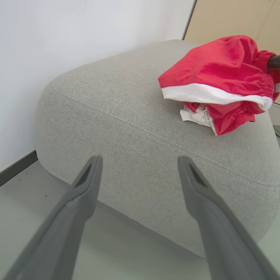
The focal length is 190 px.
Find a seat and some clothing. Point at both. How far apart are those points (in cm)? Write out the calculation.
Seat: pixel (128, 128), depth ≈ 32.5 cm
Clothing: pixel (217, 73), depth ≈ 28.9 cm
Offset across the image ≈ 16.3 cm
Depth offset = 32.5 - 28.9 = 3.6 cm
Straight-line distance = √(offset across the image² + depth offset²) = √(16.3² + 3.6²) = 16.7 cm
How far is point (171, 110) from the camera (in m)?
0.344
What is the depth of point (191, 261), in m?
0.457
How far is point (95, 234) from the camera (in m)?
0.457
